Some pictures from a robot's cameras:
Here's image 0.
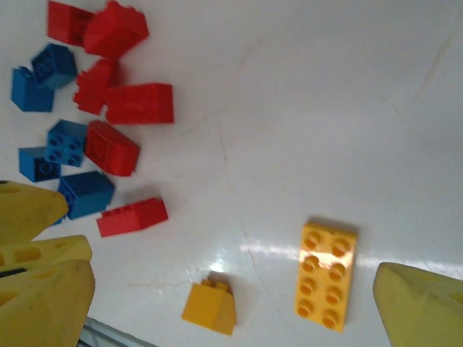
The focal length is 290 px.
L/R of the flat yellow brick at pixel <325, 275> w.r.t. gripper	right
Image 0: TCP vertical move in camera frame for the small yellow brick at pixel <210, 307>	down
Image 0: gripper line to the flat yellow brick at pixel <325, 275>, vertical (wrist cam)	down: 60 millimetres
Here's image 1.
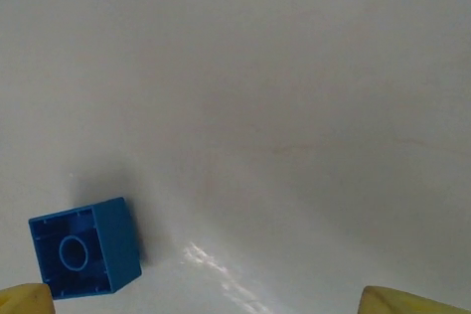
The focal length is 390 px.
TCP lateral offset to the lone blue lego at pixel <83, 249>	left: 45 millimetres
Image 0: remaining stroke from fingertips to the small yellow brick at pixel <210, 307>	77 millimetres
